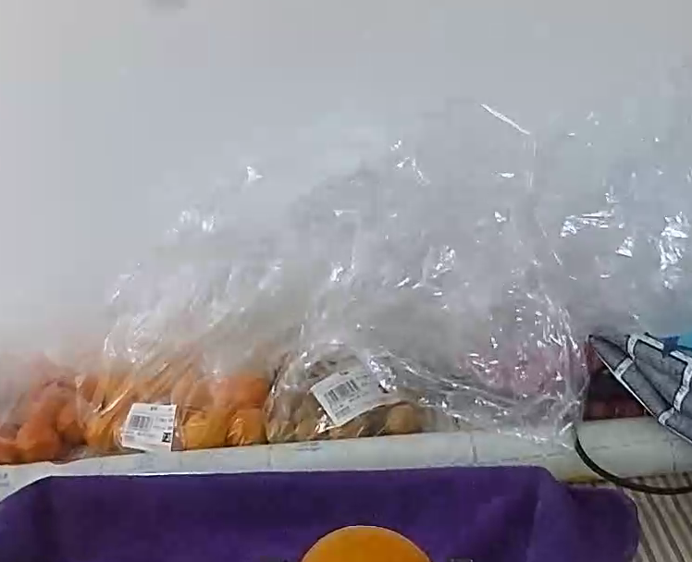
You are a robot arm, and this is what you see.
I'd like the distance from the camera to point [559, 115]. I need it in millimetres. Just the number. 427
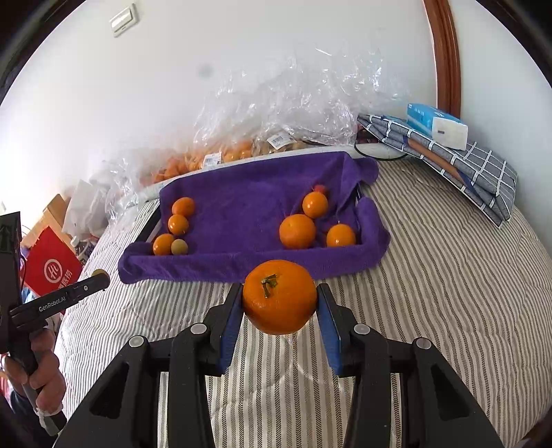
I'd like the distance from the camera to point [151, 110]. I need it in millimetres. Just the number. 422
